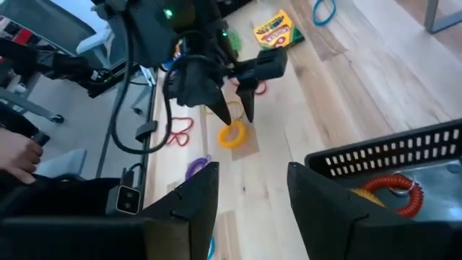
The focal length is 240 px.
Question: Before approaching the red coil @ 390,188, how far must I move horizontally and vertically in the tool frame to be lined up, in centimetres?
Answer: right by 15.3 cm, then down by 8.4 cm

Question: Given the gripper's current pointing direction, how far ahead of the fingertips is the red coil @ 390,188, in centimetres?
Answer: about 10.9 cm

